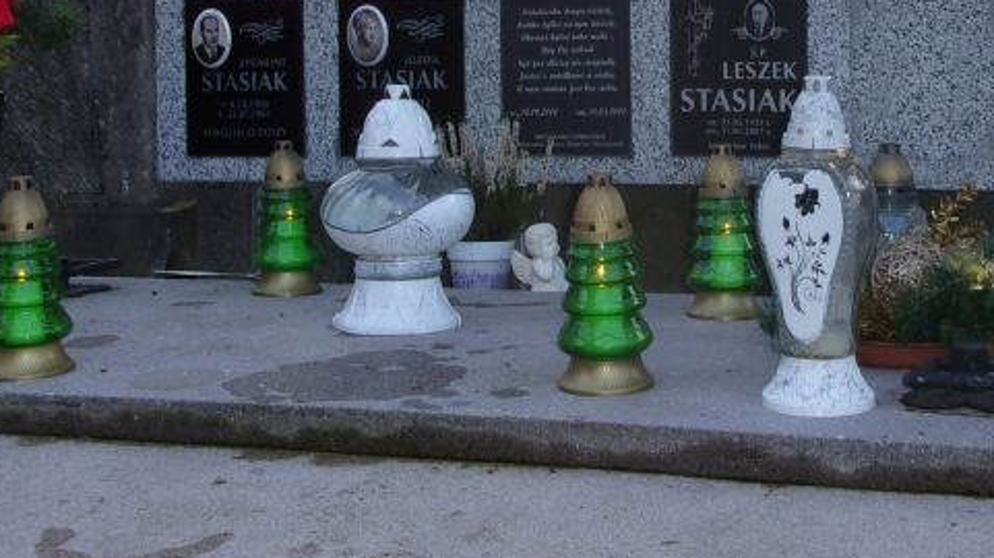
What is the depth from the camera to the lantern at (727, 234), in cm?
261.3
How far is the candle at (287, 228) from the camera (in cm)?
291.6
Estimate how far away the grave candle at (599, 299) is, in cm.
222.6
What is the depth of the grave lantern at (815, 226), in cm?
194.9
